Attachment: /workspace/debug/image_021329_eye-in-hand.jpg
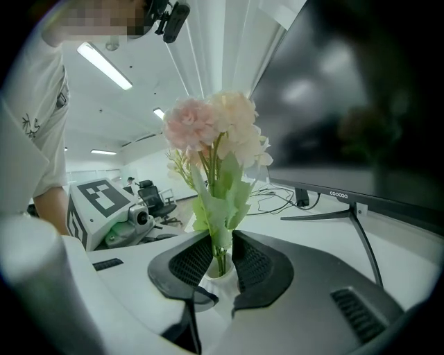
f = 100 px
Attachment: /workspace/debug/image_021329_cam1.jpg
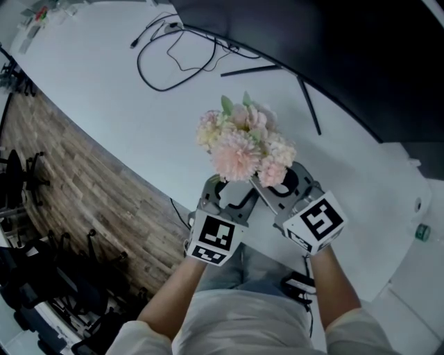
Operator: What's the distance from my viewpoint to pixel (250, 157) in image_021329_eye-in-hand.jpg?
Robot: 9.8cm
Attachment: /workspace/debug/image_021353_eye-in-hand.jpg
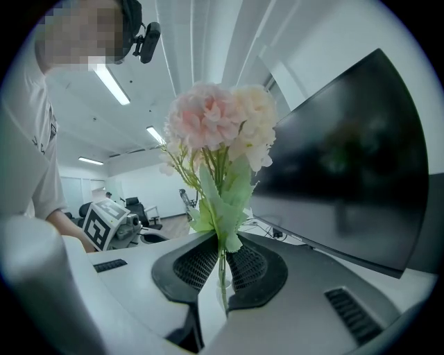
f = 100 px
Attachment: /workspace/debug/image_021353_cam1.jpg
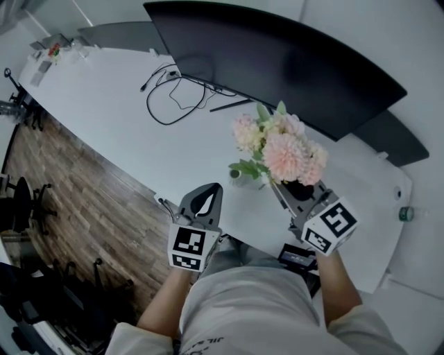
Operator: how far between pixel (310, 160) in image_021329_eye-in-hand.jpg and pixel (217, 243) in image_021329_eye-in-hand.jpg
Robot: 26.8cm
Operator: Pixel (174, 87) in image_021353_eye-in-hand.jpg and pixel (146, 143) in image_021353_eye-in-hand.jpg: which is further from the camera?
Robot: Pixel (146, 143) in image_021353_eye-in-hand.jpg
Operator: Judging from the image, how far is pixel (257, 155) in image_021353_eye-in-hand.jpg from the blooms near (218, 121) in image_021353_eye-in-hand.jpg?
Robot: 4.9cm
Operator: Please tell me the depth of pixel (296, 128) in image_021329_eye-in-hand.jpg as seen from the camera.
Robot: 21.5cm
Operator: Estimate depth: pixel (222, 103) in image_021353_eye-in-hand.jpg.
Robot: 8.4cm
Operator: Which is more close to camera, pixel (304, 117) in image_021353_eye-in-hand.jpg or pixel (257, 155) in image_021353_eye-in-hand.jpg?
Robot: Pixel (257, 155) in image_021353_eye-in-hand.jpg
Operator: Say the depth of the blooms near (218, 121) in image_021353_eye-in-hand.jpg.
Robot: 8.7cm
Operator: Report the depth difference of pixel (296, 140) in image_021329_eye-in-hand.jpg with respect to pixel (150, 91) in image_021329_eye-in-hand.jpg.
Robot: -161.6cm
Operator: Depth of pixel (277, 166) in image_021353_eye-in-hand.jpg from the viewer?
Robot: 30.1cm
